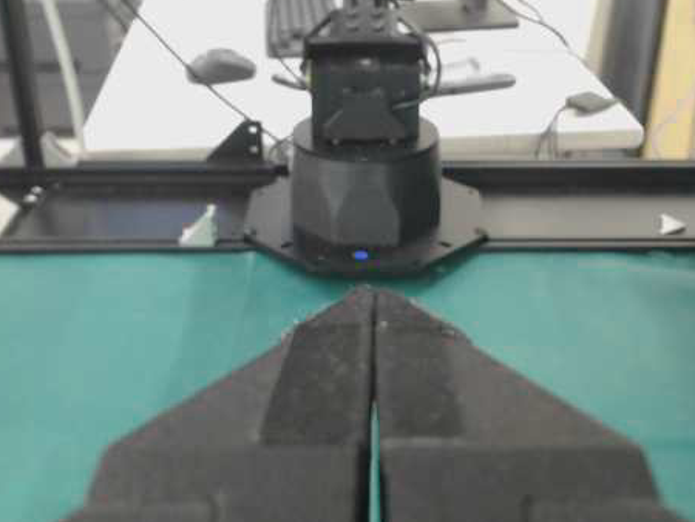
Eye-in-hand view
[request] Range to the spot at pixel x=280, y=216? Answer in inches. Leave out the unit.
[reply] 34.0
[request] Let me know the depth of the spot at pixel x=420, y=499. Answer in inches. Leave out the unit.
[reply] 3.6
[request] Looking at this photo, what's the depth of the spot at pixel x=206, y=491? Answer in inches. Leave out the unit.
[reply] 3.4
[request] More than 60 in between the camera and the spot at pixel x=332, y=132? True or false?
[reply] false
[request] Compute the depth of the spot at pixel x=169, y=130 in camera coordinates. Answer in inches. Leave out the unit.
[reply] 45.3
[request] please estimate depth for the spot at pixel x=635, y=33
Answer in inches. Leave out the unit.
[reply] 92.1
